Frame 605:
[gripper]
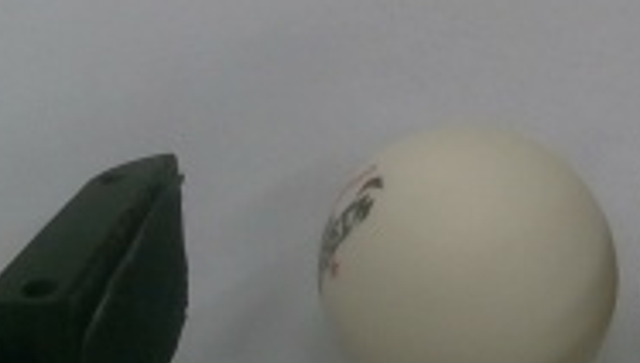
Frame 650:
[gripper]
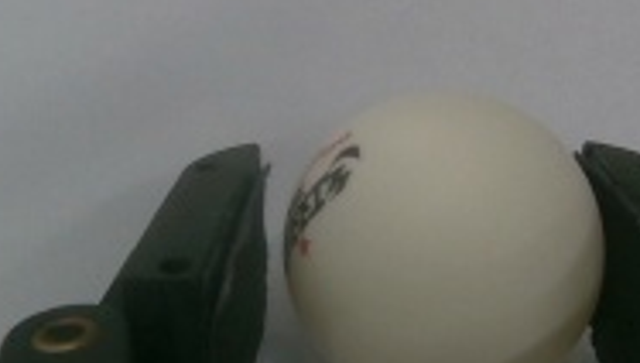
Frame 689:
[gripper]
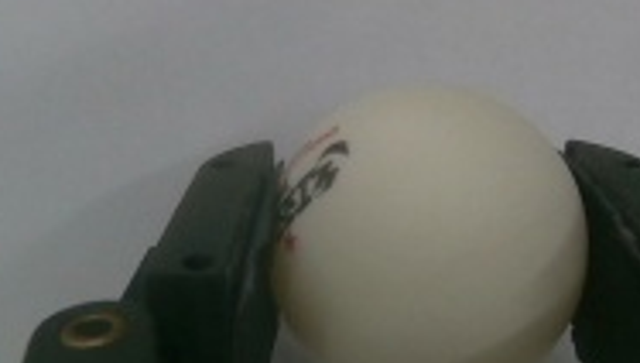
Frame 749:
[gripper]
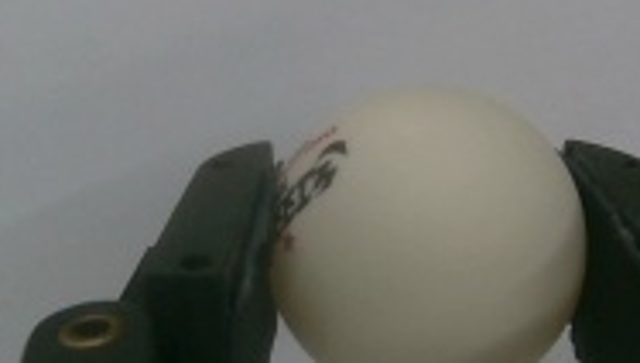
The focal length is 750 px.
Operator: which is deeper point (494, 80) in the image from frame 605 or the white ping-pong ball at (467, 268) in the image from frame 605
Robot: Point (494, 80) in the image from frame 605 is further away.
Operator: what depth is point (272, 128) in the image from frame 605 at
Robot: Somewhere near 0.141 meters.
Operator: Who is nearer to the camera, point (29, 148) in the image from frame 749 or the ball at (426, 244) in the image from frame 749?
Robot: The ball at (426, 244) in the image from frame 749.
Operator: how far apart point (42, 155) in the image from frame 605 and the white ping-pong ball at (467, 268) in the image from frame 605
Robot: About 0.092 meters apart.
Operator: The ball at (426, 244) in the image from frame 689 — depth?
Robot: 0.070 meters.
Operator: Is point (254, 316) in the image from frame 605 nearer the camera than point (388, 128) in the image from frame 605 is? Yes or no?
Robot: yes
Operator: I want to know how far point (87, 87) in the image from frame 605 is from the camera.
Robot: Estimated at 0.147 meters.
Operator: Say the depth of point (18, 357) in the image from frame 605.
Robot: 0.065 meters from the camera.
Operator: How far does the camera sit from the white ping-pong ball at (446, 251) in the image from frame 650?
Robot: About 0.069 meters.
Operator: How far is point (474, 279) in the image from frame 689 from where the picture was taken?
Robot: It's 0.070 meters away.
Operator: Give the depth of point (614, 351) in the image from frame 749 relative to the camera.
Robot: Roughly 0.073 meters.
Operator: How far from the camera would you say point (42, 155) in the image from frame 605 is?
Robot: Depth: 0.138 meters.
